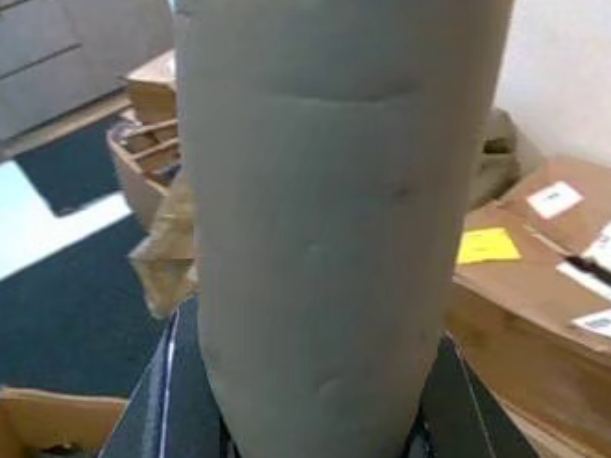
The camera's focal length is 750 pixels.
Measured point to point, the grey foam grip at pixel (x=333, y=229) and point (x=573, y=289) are ninety-eight centimetres apart.
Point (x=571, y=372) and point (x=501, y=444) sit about ninety-one centimetres from each other.
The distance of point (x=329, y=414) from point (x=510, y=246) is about one hundred two centimetres.
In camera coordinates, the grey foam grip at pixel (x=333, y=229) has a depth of six centimetres.
